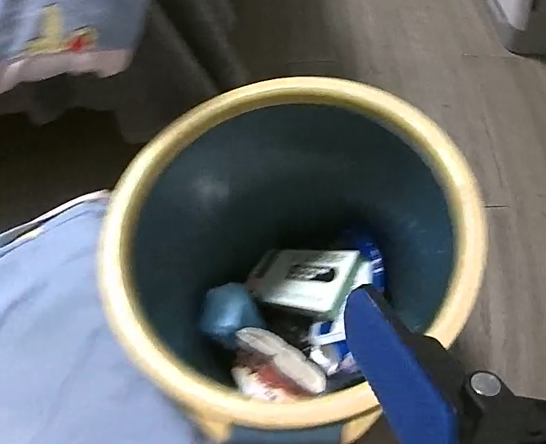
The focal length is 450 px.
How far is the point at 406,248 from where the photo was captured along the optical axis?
0.40 m

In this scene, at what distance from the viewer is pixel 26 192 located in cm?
67.1

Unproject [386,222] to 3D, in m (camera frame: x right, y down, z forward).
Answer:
(0.110, 0.002, 0.423)

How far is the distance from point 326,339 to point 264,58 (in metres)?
0.53

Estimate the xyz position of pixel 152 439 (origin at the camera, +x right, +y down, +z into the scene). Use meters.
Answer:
(-0.069, 0.141, 0.255)

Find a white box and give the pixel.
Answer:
(305, 277)

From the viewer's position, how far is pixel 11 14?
29.2 cm

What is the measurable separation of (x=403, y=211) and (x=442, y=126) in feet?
1.08

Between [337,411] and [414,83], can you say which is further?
[414,83]

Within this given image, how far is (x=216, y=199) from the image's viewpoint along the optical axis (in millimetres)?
398

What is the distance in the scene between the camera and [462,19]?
76.4 cm

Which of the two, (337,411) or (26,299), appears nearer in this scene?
(337,411)

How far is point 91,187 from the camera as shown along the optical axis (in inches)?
26.01

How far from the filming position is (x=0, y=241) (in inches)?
13.32

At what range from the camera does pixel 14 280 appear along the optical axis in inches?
12.46

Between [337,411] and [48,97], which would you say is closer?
[337,411]

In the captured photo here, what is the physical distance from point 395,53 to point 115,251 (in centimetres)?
63.5

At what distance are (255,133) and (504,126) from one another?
1.544ft

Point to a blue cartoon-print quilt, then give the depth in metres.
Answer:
[54,429], 0.260 metres
